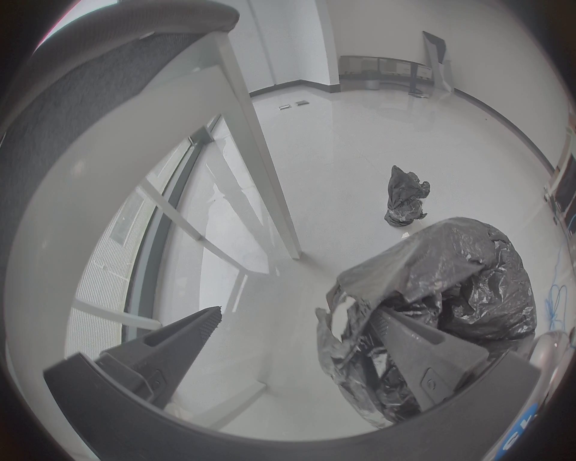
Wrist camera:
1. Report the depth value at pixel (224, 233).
19.6 in
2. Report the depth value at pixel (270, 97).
66.4 in
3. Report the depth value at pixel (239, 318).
13.3 in
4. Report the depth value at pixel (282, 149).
28.3 in
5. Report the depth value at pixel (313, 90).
59.8 in
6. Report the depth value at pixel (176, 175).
28.9 in
